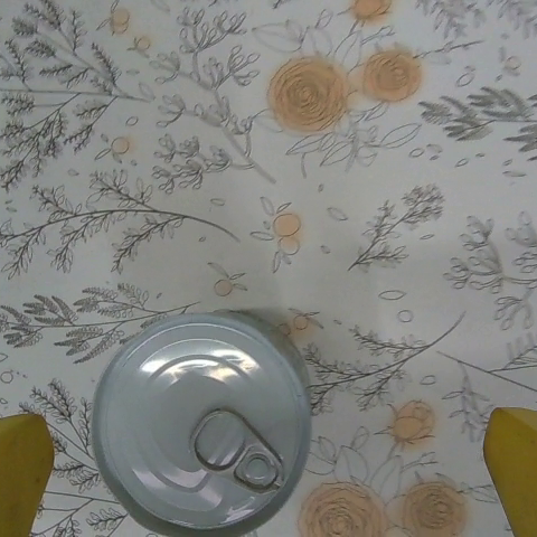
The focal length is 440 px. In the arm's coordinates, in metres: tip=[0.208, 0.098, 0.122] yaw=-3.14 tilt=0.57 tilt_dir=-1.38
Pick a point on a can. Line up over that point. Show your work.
Can: at (201, 413)
Going straight down, the gripper lands at: (286, 395)
Gap right in the image ≈ -0.029 m
Gap up in the image ≈ -0.006 m
Image right, in the arm's axes = (cos(yaw), sin(yaw)) = (cos(-3.14), sin(-3.14)) = (-1.000, -0.002)
Image up, in the arm's axes = (-sin(yaw), cos(yaw)) = (0.002, -1.000)
Move = gap right × image right + gap up × image up = -0.029 × (-1.000, -0.002) + (-0.006) × (0.002, -1.000) = (0.029, 0.006) m
Target = tip + move = (0.208, 0.098) + (0.029, 0.006) = (0.237, 0.104) m
Distance to move = √(0.029² + 0.006²) = 0.030 m
Lined up before moving (within 0.02 m)? 0.030 ≥ 0.02, so no
